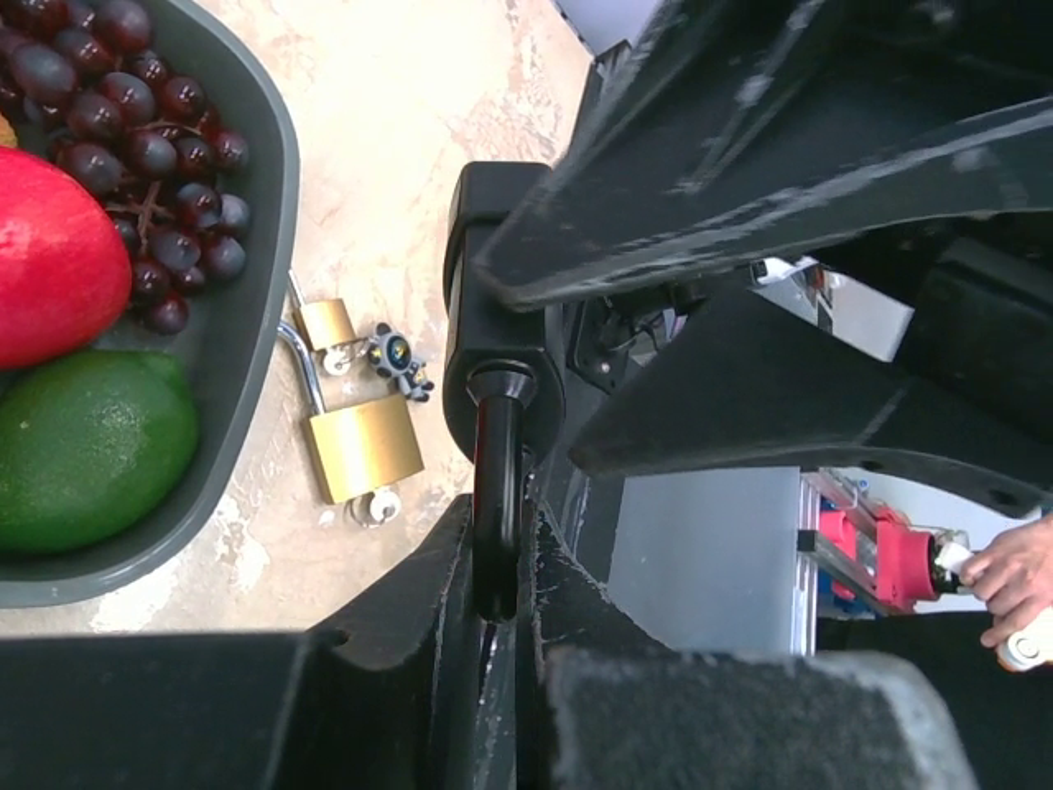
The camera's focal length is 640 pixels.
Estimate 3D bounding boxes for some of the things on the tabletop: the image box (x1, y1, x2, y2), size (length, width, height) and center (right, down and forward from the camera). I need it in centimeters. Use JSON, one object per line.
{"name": "small blue figurine", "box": [367, 323, 434, 403], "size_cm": [5.5, 2.6, 2.2], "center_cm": [-7.9, -1.5, 40.0]}

